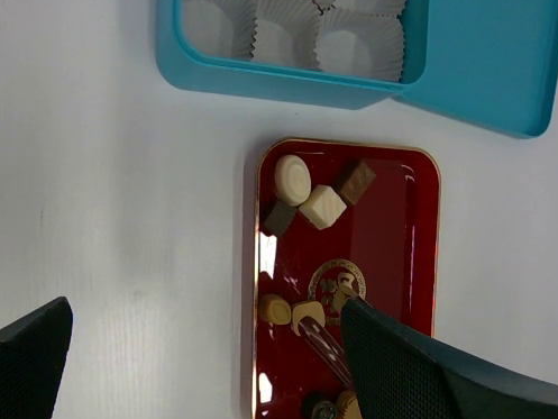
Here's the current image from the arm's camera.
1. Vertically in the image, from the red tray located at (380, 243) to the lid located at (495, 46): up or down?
Up
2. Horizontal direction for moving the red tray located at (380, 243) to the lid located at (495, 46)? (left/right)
Right
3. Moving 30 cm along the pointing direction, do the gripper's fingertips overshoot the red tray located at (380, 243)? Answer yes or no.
Yes
